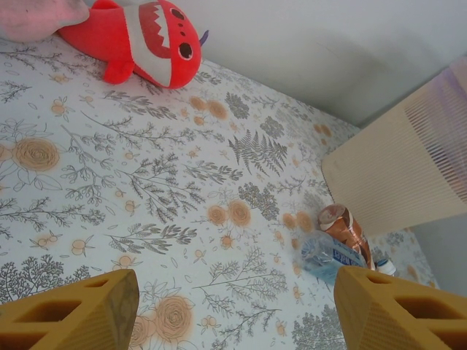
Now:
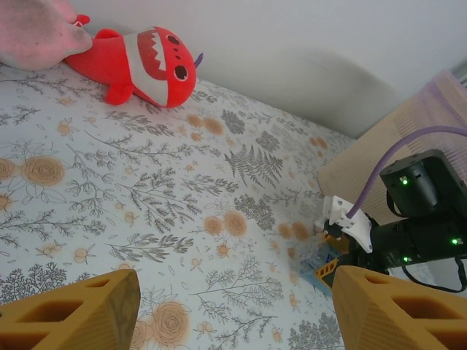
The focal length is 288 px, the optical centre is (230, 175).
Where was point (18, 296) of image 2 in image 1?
[11, 291]
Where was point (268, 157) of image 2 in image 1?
[272, 144]
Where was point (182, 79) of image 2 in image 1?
[187, 57]
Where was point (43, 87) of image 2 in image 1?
[34, 61]
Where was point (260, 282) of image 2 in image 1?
[265, 274]
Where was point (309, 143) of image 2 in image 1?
[313, 130]
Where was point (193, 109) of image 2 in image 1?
[195, 91]
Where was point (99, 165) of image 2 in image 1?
[97, 149]
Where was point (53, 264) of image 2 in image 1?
[49, 256]
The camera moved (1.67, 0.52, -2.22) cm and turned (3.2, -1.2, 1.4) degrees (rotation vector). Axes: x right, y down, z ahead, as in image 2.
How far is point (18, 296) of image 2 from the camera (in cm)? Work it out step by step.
Same point in image 1: (11, 291)
Lens distortion: small
Corrected for the turn = (11, 291) rotated by (-3.2, 1.2, -1.4) degrees = (18, 314)
Disparity in y = 314 − 296 = 18 px
Pixels from centre = 314 − 175 = 139 px
Depth = (focal length × move down − pixels from centre × move ahead) ÷ disparity = (288 × 0.52 − 139 × (-2.22)) ÷ 18 = (149.76 − (-308.58)) ÷ 18 = 458.34 ÷ 18 = 25.5 cm
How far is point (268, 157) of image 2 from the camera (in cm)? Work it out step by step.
Same point in image 1: (272, 144)
Lens distortion: small
Corrected for the turn = (272, 144) rotated by (-3.2, 1.2, -1.4) degrees = (277, 159)
Disparity in x = 277 − 268 = 9 px, too small to triangulate
Depth ≈ 58.9 cm
